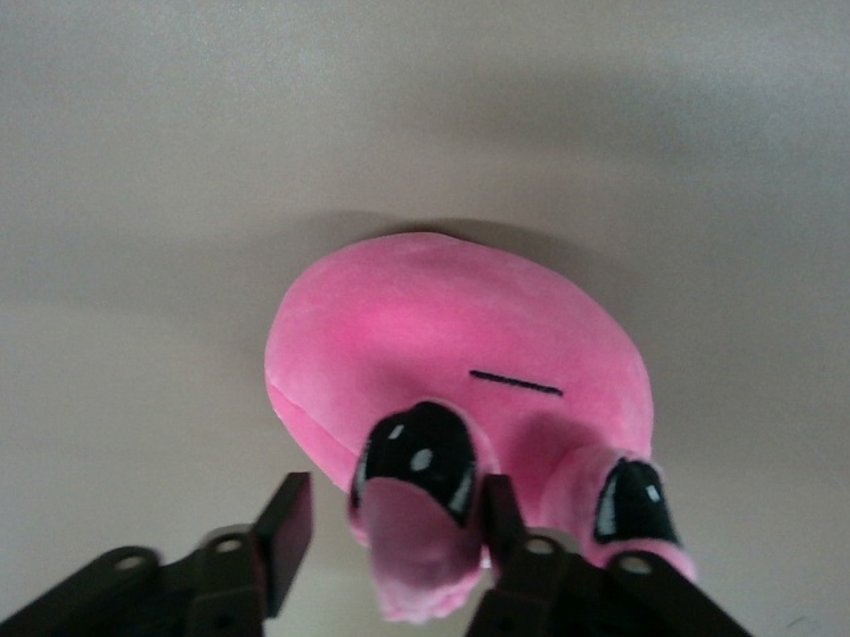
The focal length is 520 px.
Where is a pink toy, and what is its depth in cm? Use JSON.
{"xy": [434, 361], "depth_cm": 18.3}
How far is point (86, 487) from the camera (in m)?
0.367
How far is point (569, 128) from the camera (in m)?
0.253
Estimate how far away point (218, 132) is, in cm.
25.6
